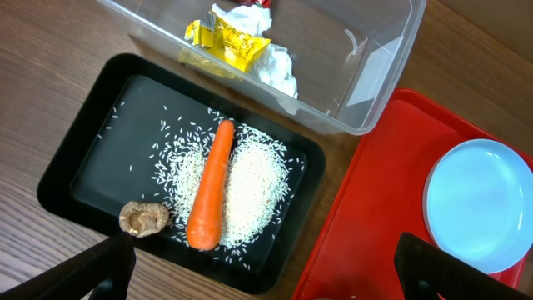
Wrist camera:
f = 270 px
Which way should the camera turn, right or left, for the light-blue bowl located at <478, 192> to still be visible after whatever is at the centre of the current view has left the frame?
right
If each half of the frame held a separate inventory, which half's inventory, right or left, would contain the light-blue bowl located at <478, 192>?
right
